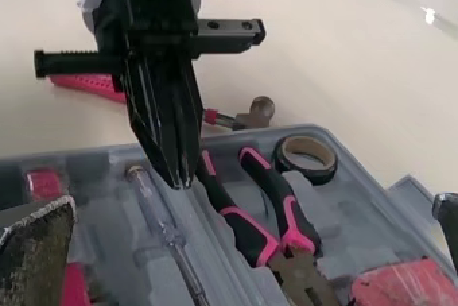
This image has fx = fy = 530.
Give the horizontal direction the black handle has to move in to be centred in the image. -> left
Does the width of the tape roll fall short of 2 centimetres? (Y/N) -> N
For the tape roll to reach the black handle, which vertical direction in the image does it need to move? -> down
